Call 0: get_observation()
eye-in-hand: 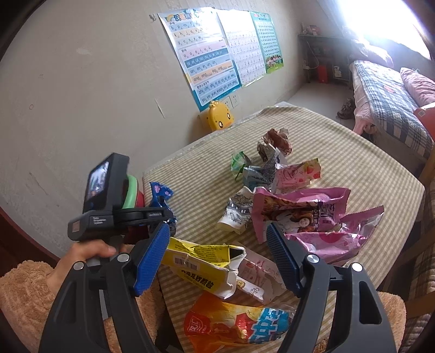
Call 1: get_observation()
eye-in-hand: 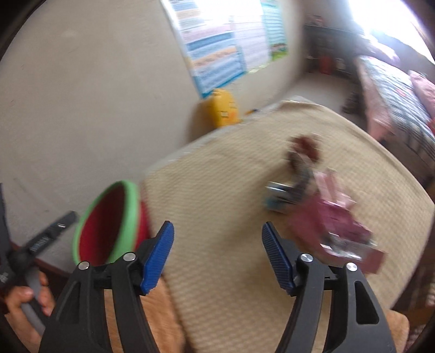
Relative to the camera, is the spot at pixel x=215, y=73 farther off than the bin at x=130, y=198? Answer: Yes.
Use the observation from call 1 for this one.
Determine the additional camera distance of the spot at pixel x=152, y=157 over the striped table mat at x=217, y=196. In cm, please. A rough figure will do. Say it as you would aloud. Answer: Thirty-five centimetres.
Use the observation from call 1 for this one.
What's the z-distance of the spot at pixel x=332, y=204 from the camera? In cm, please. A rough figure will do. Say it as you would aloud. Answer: Seventeen centimetres.
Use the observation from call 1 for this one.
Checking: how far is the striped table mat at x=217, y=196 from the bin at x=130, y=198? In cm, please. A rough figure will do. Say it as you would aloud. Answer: Sixteen centimetres.
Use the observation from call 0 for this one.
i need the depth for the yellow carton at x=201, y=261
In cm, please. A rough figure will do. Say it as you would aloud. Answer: Seventeen centimetres.
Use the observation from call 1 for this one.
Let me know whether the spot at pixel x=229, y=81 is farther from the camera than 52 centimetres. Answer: Yes.
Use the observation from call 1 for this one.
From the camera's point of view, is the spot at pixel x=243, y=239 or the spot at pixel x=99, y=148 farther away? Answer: The spot at pixel x=99, y=148.
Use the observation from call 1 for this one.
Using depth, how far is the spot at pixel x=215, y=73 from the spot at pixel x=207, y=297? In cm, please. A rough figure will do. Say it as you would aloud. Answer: Eighty-six centimetres.
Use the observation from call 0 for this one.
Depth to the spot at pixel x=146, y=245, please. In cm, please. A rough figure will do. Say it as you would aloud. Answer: Eight centimetres.
